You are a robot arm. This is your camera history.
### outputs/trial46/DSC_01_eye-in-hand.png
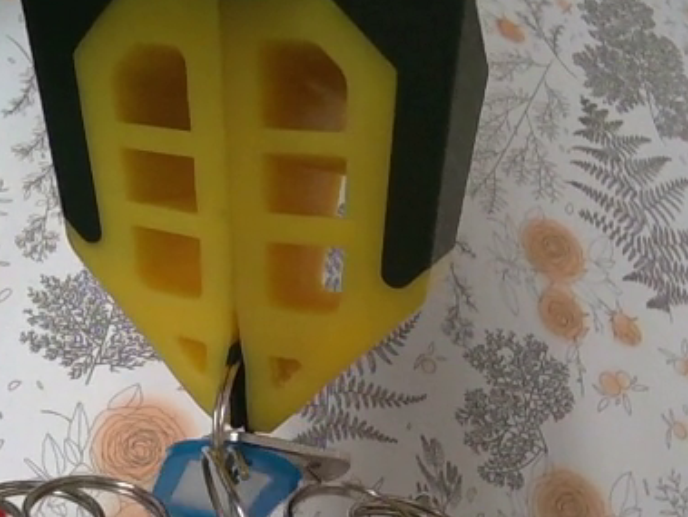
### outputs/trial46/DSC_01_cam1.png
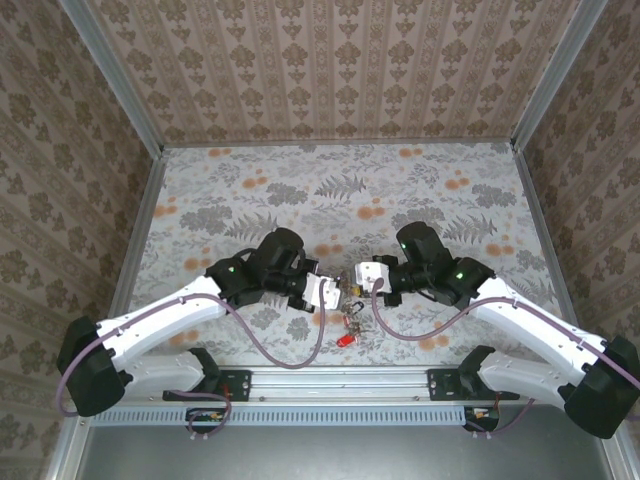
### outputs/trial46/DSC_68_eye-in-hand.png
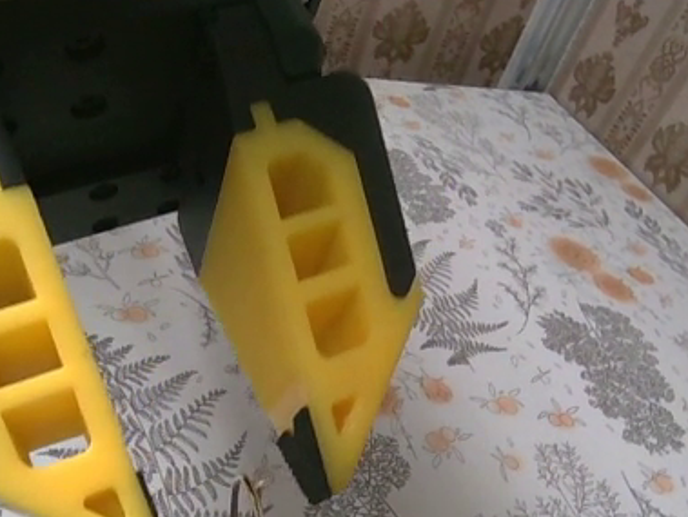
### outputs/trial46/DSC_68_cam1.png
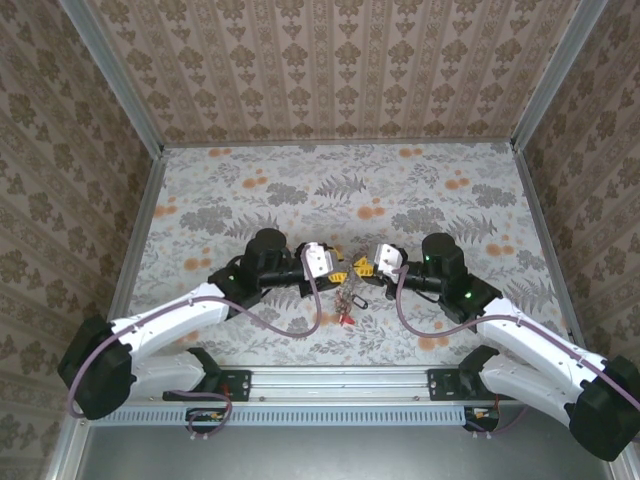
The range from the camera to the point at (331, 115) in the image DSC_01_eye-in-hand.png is 8.7 centimetres.
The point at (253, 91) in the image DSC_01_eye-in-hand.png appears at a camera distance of 8.1 centimetres.
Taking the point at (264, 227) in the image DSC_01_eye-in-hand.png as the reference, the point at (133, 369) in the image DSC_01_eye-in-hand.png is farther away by 19.5 centimetres.
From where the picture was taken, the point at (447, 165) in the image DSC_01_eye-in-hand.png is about 8.1 centimetres away.
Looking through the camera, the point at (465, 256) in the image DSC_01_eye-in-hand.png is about 38.4 centimetres away.
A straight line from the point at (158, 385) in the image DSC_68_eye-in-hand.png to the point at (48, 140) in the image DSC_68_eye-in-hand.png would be 25.4 centimetres long.
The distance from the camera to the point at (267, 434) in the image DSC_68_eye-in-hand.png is 36.0 centimetres.
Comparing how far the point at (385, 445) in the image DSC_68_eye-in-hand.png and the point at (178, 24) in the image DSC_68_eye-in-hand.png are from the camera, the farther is the point at (385, 445) in the image DSC_68_eye-in-hand.png.
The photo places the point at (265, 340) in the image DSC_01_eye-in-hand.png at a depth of 9.6 centimetres.
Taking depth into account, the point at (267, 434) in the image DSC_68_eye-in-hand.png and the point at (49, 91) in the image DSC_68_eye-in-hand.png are 27.1 centimetres apart.
